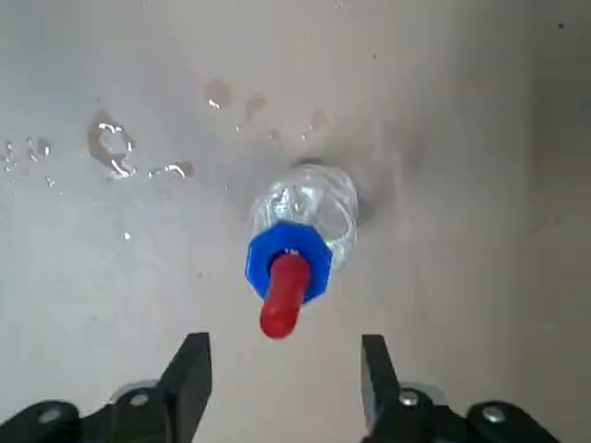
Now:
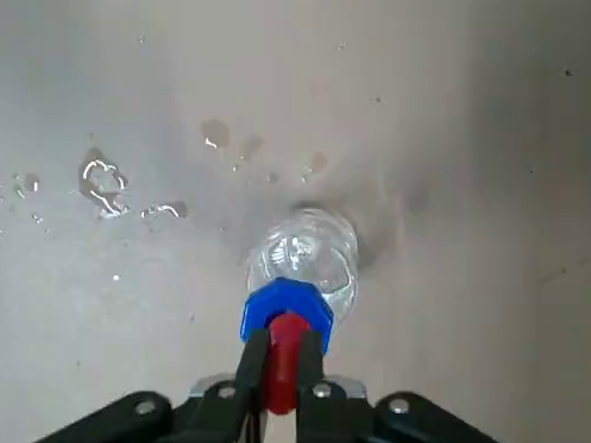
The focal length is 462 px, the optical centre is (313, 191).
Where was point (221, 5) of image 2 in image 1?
out of view
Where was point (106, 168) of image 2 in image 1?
[114, 130]
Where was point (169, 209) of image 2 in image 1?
[175, 169]
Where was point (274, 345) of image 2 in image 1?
[275, 280]
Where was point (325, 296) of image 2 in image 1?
[324, 240]
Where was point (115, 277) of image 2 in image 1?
[126, 235]
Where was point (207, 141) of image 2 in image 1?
[210, 102]
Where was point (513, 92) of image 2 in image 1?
[507, 47]
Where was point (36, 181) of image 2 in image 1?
[47, 145]
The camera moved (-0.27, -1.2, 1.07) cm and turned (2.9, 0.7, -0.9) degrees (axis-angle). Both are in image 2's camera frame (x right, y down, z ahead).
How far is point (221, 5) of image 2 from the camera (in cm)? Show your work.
Same point in image 1: out of view, so can't triangulate
Depth by eye ≈ 26.1 cm
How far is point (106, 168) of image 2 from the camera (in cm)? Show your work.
Same point in image 1: (114, 130)
Lens distortion: small
Without the rotation = (114, 130) rotated by (-2.9, -0.7, 0.9) degrees = (109, 150)
Shift in y = 150 - 168 = -18 px
Pixels from centre = 150 - 191 = -41 px
Depth = (focal length · move down - pixels from centre · move ahead) / shift = (462 · (-1.2) - (-41) · 1.07) / (-18) = (-554.4 - (-43.87)) / (-18) = -510.53 / (-18) = 28.4 cm
